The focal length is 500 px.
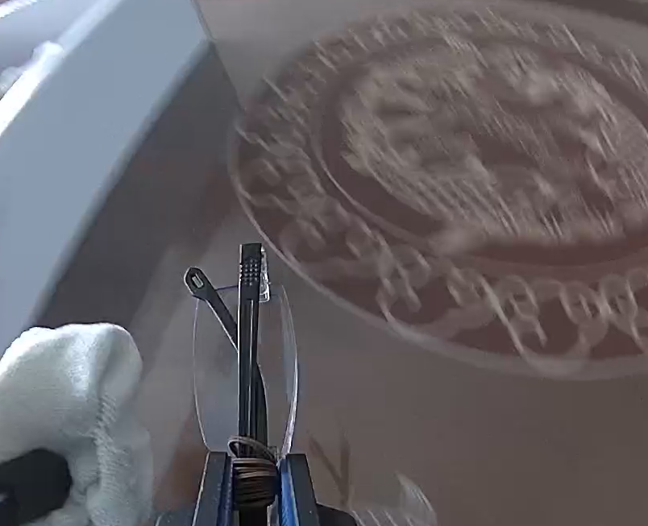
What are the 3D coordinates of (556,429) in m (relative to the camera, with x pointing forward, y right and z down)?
(0.194, 0.105, 0.068)

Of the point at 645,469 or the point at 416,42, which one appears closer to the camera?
the point at 645,469

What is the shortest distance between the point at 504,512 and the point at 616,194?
0.637 feet

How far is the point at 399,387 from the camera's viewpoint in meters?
0.22

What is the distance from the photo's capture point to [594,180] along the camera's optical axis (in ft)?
0.88

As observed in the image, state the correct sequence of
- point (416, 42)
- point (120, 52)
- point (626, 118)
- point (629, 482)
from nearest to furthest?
1. point (629, 482)
2. point (626, 118)
3. point (120, 52)
4. point (416, 42)

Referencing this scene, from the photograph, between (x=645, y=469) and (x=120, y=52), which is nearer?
(x=645, y=469)

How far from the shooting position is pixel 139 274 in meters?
0.28

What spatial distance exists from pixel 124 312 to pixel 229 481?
198mm

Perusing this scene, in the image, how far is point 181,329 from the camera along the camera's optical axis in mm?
255

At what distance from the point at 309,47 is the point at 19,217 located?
0.869 feet

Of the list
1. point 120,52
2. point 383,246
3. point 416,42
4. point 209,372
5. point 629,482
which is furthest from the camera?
point 416,42

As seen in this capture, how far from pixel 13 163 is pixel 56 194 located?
0.141 ft

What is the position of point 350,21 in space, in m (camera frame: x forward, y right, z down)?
(0.411, 0.030, -0.219)

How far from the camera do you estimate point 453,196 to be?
275mm

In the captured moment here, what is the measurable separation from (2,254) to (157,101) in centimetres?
18.4

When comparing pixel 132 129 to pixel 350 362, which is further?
pixel 132 129

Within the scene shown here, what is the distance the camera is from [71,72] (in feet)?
0.92

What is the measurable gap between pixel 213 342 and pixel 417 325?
4.05 inches

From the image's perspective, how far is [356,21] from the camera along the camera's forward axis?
16.10 inches

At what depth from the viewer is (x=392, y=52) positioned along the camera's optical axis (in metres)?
0.37

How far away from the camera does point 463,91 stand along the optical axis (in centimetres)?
32.9

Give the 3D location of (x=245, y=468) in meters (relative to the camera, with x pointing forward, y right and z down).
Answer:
(0.110, -0.018, 0.049)
